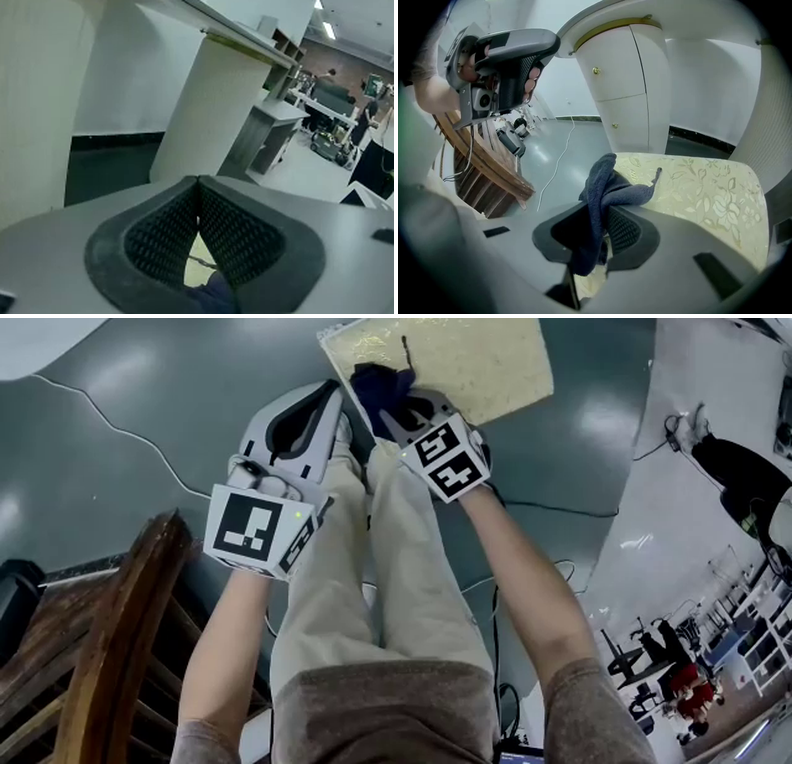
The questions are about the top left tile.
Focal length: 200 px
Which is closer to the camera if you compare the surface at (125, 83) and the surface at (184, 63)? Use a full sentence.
Checking the surface at (125, 83) against the surface at (184, 63), the one with less depth is the surface at (125, 83).
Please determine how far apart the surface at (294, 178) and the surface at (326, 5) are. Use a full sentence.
A string stretched from the surface at (294, 178) to the surface at (326, 5) would measure 3.88 meters.
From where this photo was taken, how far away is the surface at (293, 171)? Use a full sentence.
The camera is separated from the surface at (293, 171) by 2.56 meters.
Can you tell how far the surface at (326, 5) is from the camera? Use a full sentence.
Relative to the camera, the surface at (326, 5) sits at a depth of 2.97 meters.
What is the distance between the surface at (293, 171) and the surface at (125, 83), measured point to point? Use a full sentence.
The Euclidean distance from the surface at (293, 171) to the surface at (125, 83) measures 2.41 meters.
